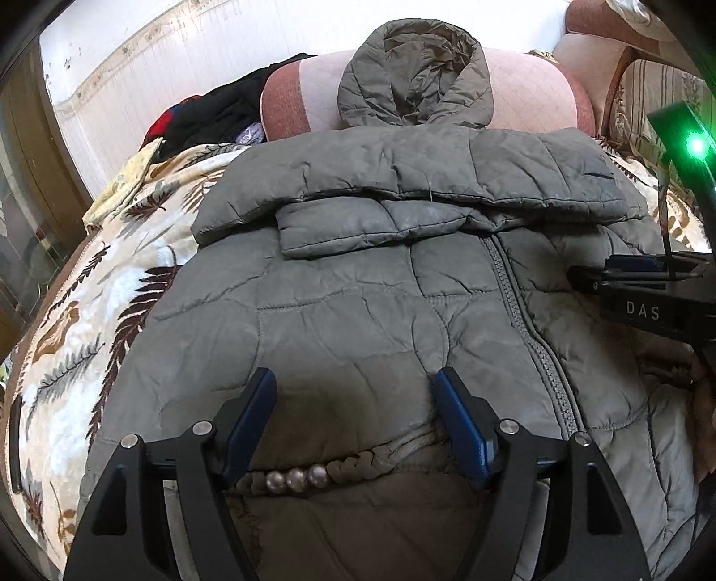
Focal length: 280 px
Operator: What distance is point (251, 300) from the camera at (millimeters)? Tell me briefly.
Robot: The camera sees point (251, 300) at a depth of 160 millimetres.
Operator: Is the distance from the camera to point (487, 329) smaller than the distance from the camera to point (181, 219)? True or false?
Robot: true
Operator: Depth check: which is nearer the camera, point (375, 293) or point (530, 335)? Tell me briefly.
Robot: Between point (530, 335) and point (375, 293), the nearer to the camera turns out to be point (530, 335).
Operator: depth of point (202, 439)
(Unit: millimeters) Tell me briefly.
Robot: Point (202, 439) appears at a camera distance of 61 millimetres.
